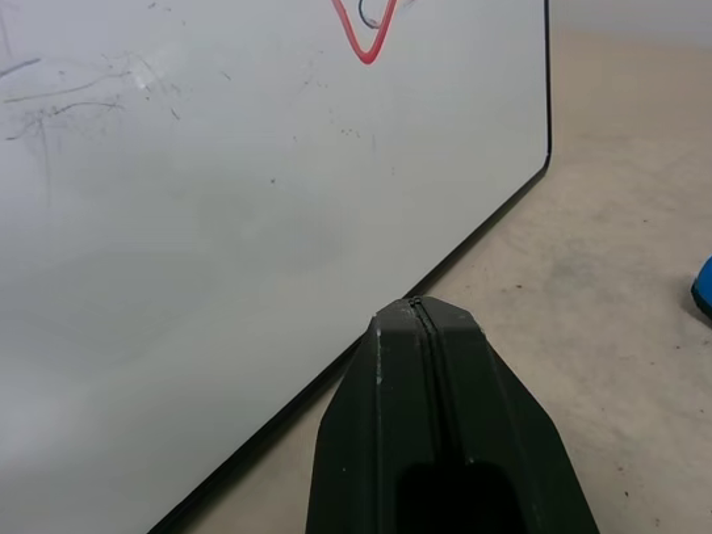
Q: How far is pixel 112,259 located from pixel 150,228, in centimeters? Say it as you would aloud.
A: one centimetre
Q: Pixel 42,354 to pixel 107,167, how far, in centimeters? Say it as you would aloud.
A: three centimetres
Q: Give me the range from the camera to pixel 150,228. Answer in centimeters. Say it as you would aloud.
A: nine centimetres
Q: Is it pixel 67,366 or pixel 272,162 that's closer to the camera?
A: pixel 67,366
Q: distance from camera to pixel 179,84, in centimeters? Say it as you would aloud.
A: ten centimetres
